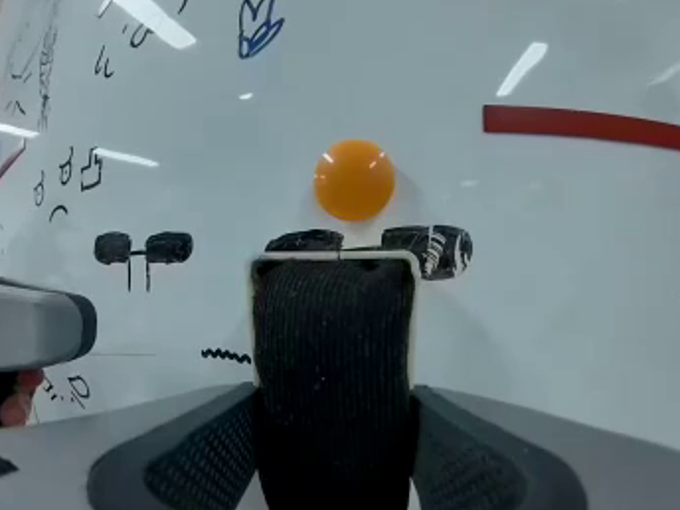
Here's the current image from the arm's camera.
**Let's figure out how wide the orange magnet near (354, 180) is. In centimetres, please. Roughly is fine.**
3 cm

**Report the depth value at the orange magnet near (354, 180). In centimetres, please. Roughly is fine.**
10 cm

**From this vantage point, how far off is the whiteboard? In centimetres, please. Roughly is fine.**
13 cm

